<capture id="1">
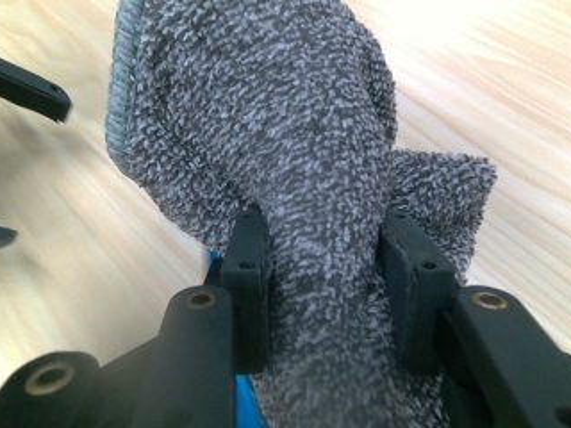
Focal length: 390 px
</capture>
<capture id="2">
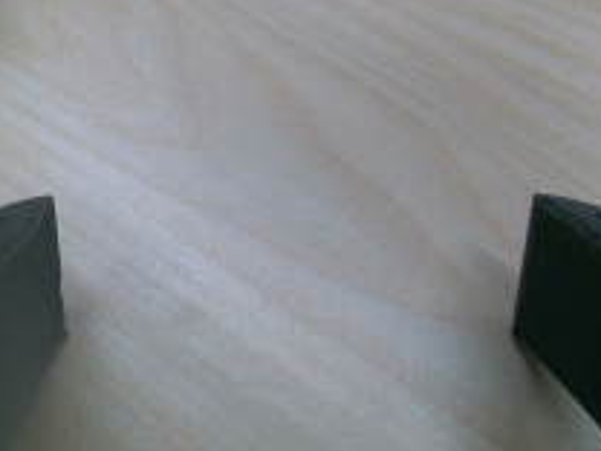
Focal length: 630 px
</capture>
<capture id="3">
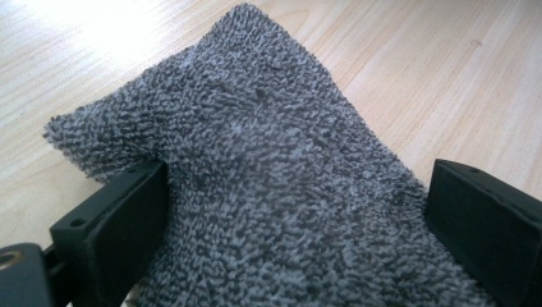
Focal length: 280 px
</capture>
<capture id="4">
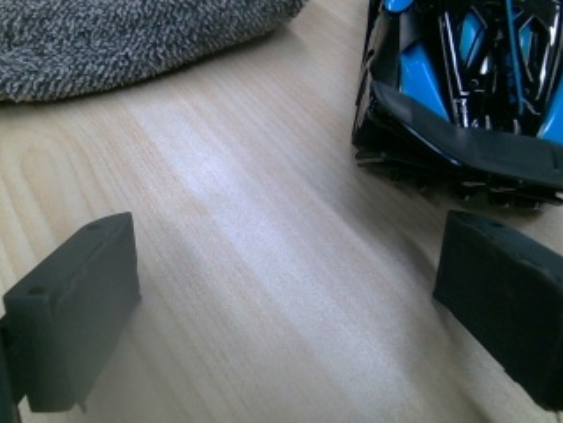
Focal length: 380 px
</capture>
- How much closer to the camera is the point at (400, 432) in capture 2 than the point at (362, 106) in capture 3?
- 33 mm
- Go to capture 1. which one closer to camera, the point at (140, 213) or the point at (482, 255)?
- the point at (482, 255)
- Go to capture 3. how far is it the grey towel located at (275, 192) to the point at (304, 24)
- 117 mm
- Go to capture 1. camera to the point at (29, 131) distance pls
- 246 mm
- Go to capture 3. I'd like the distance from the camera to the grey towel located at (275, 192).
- 77 mm
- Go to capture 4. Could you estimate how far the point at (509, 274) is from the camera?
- 70 mm
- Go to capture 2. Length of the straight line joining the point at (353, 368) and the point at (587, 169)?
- 59 mm
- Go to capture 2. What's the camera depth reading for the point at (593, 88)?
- 131 mm
